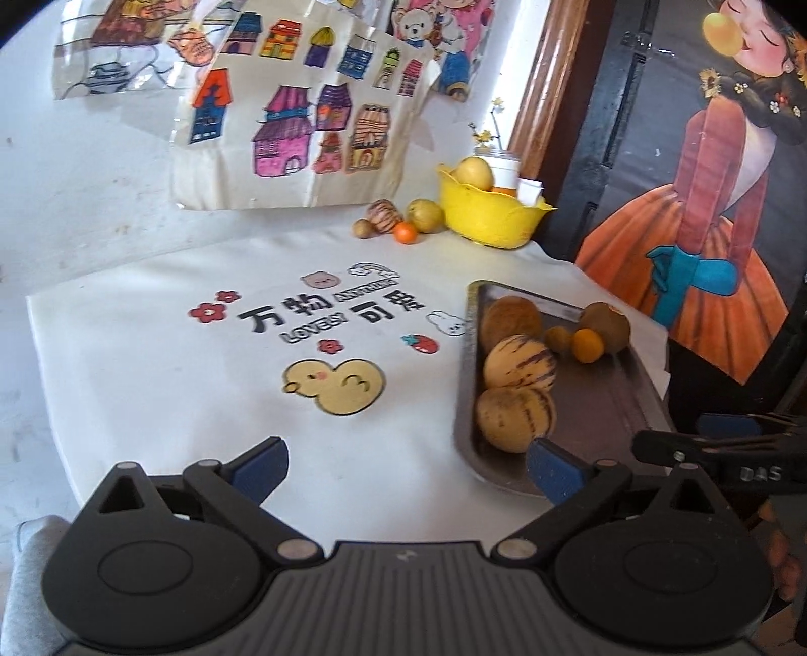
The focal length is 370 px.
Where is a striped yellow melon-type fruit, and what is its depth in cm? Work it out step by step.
Location: (519, 361)
Edge pixels: (485, 360), (556, 363)
Size in pixels = √((556 − 485)² + (363 − 360)²) = 71 px
True size ≈ 5.2 cm
Distance = focal length × true size ÷ size in pixels = 370 × 5.2 ÷ 71 = 27.1 cm
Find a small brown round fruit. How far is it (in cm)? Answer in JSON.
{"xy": [511, 315], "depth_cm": 30.3}
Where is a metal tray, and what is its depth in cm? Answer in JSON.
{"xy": [609, 399], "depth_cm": 30.7}
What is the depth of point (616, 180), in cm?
72.2
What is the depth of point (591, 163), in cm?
73.8
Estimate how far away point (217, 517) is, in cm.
6.9
